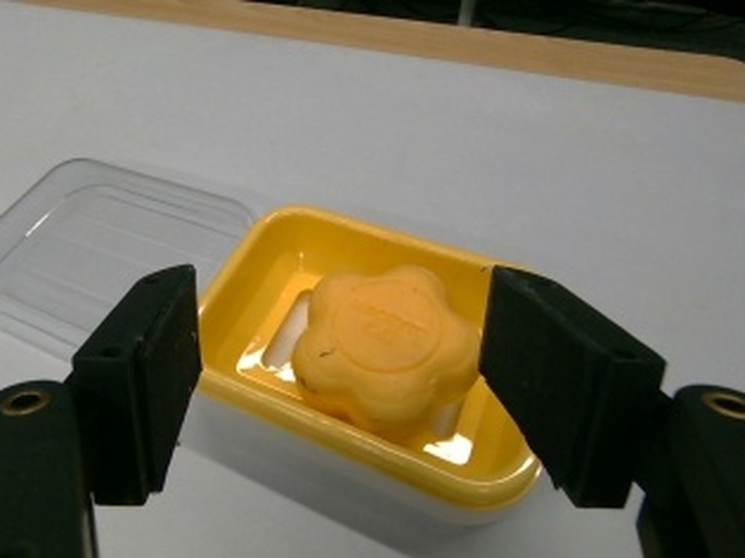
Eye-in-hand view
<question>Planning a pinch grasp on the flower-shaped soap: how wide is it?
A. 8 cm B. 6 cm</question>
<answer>B.</answer>
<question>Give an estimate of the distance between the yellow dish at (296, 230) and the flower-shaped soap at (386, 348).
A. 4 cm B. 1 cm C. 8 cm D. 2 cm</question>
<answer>C.</answer>
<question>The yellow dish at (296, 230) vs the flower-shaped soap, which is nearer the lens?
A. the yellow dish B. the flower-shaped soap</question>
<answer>B.</answer>
